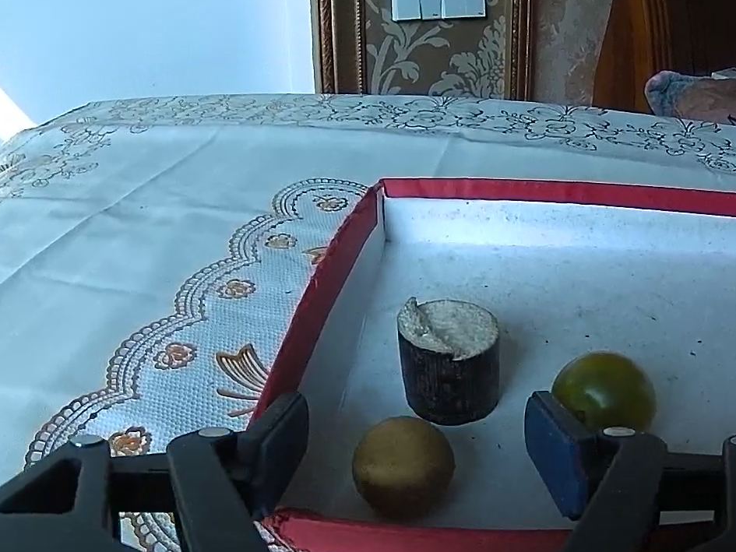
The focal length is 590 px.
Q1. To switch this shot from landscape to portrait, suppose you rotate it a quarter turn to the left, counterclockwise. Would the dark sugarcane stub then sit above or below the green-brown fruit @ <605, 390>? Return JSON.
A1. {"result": "below"}

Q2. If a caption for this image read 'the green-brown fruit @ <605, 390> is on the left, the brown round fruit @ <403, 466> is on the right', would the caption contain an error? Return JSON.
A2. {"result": "yes"}

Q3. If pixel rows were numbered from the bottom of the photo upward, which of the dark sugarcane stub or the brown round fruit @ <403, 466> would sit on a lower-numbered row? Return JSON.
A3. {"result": "the brown round fruit"}

